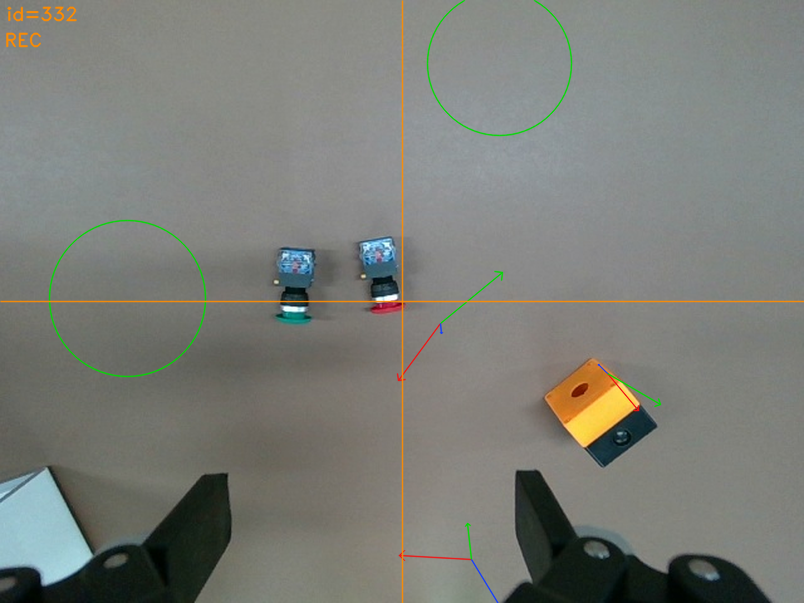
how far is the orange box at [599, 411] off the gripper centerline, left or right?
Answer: 0.207 metres to the right
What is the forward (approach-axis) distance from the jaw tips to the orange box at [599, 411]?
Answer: About 0.307 metres
